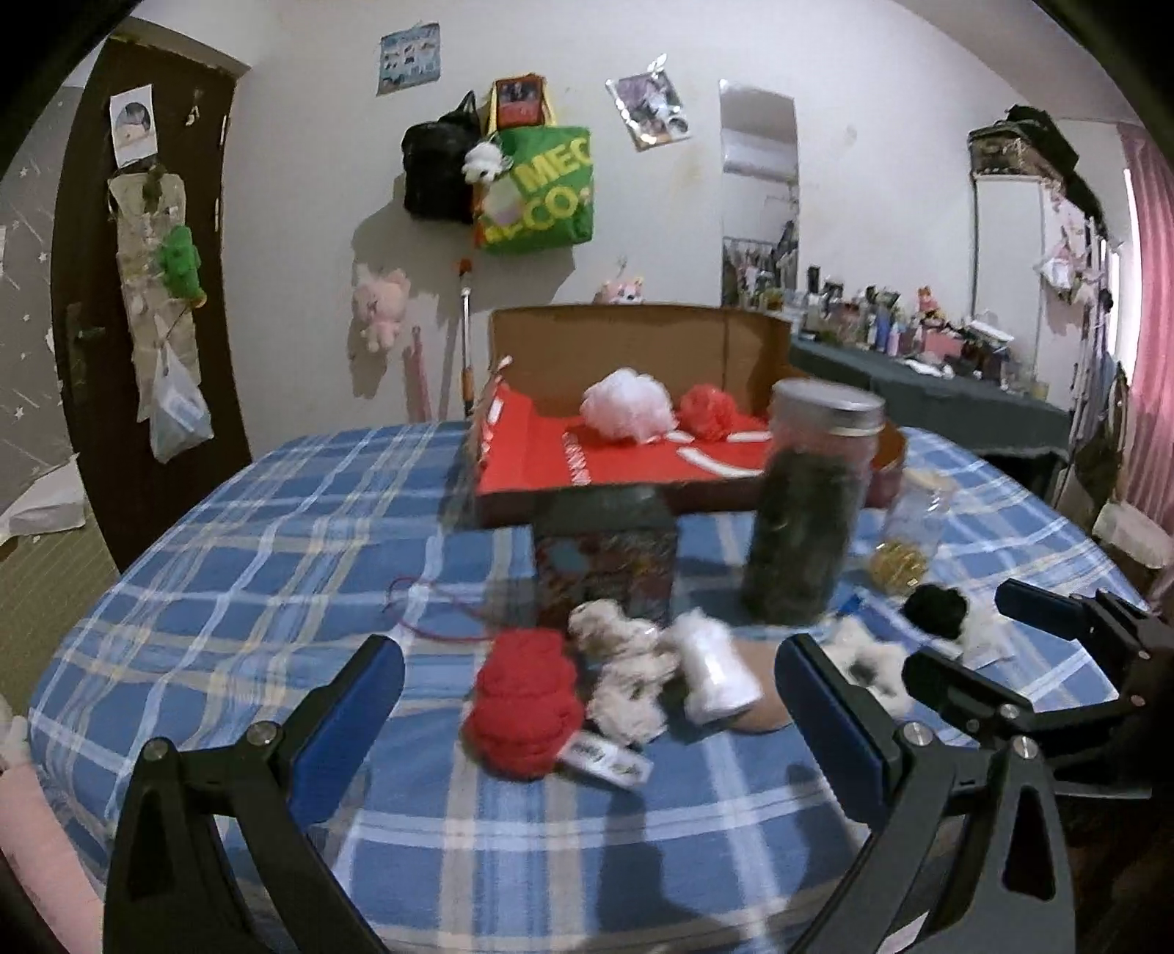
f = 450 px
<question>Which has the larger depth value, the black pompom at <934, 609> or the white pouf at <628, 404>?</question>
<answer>the white pouf</answer>
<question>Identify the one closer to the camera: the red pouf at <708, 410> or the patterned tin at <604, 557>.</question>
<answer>the patterned tin</answer>
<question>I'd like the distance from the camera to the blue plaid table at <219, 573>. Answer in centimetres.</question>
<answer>~25.6 centimetres</answer>
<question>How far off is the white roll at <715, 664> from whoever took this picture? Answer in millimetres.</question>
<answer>~173 millimetres</answer>
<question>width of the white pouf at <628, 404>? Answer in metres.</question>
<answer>~0.088 metres</answer>
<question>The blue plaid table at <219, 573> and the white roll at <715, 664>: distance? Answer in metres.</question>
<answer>~0.343 metres</answer>
